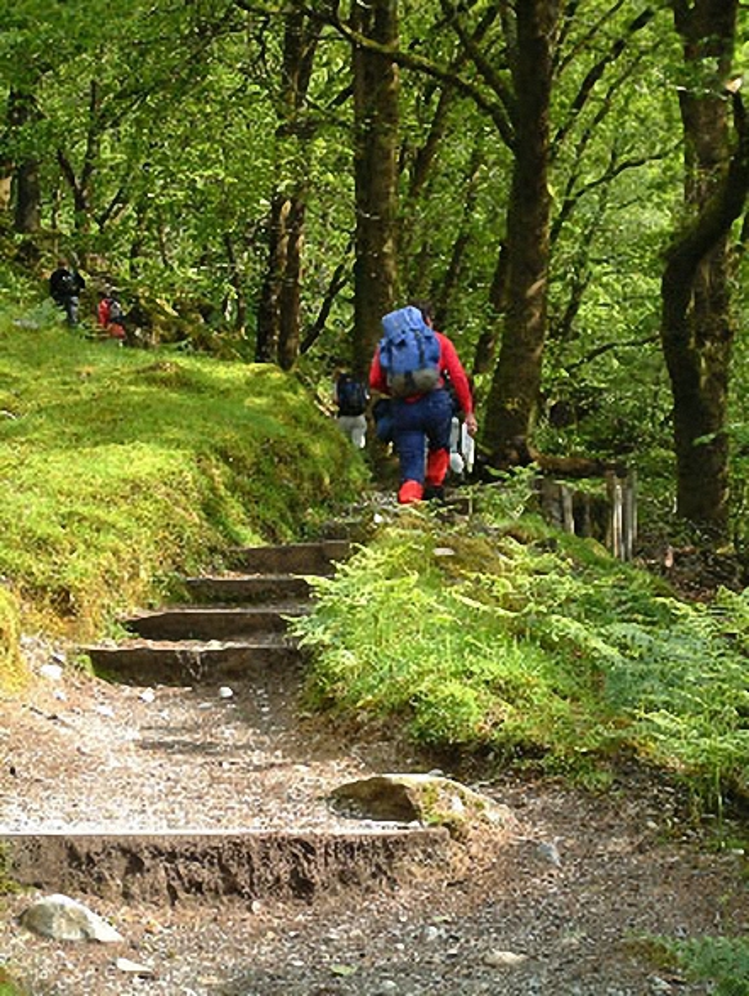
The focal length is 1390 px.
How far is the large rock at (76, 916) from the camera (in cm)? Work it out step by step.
Endpoints: (19, 915), (122, 939)
True size ≈ 32.4 cm
Apparent size = sqrt((122 - 19)^2 + (939 - 915)^2) = 106 px
Distance = focal length * true size / apparent size = 1390 * 32.4 / 106 = 424.9 cm
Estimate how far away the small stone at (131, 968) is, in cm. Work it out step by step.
Endpoints: (114, 962), (153, 975)
True size ≈ 12.1 cm
Apparent size = sqrt((153 - 114)^2 + (975 - 962)^2) = 41 px
Distance = focal length * true size / apparent size = 1390 * 12.1 / 41 = 410.2 cm
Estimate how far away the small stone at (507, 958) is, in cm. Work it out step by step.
Endpoints: (483, 958), (526, 958)
True size ≈ 13.7 cm
Apparent size = 526 - 483 = 43 px
Distance = focal length * true size / apparent size = 1390 * 13.7 / 43 = 442.9 cm
